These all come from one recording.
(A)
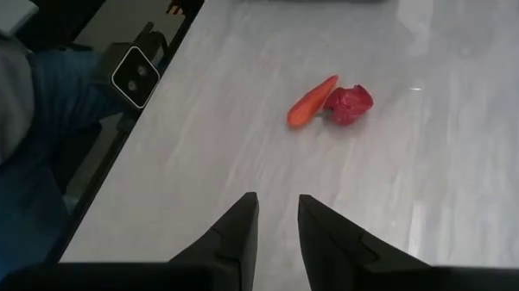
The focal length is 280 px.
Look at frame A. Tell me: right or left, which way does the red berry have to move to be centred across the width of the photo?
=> left
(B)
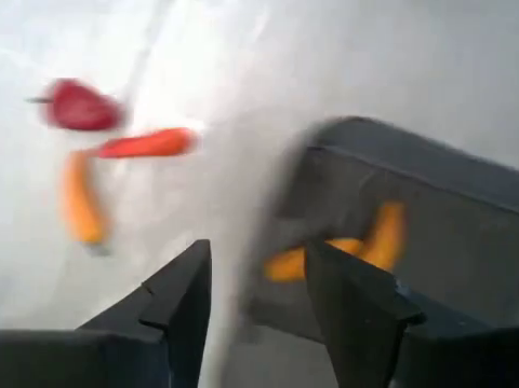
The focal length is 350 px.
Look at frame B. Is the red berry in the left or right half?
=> left
